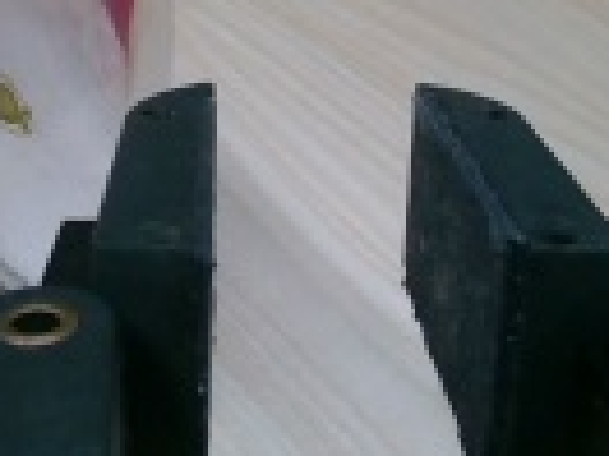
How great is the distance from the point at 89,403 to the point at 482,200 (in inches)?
1.45

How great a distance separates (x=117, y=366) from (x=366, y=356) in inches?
9.23

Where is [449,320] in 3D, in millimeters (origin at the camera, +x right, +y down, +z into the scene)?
(13, 8, 92)

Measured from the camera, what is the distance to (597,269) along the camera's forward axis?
76 mm

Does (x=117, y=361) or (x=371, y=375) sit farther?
(x=371, y=375)

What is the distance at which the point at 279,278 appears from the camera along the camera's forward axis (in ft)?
1.020

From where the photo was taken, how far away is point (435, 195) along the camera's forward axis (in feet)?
0.313

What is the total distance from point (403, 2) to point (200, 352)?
1.082 ft

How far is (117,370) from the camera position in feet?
0.220

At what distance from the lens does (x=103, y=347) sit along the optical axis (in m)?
0.067

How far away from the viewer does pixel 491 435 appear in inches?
3.24

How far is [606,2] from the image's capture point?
0.394m

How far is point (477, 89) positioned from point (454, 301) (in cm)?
28.2

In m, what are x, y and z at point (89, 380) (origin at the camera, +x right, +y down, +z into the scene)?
(-0.014, 0.009, 0.064)

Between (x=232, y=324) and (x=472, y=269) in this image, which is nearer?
(x=472, y=269)

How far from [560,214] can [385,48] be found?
299mm

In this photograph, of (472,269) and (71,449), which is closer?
(71,449)

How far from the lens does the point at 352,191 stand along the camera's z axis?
1.089 ft

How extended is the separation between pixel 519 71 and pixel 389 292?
10.9 centimetres

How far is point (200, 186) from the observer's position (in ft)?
0.271

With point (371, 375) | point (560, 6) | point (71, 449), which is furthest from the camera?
point (560, 6)

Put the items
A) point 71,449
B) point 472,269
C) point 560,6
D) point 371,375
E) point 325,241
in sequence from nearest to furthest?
point 71,449
point 472,269
point 371,375
point 325,241
point 560,6

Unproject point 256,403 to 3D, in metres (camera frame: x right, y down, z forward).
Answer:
(-0.014, 0.048, 0.287)
